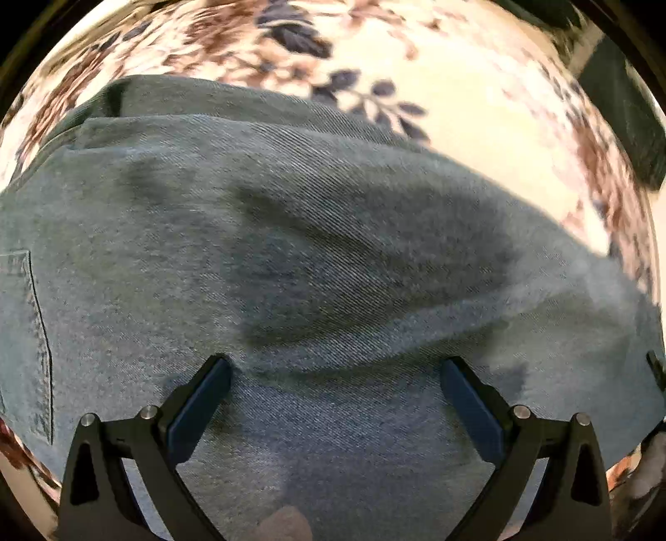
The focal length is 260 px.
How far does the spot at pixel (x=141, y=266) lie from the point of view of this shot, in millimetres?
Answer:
95 millimeters
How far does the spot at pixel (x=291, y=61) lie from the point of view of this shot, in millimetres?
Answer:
110 millimeters
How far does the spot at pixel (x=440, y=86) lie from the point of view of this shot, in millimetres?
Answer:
117 millimeters
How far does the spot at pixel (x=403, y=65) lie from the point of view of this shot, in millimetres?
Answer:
116 millimeters
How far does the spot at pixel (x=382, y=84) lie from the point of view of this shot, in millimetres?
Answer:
116 millimeters
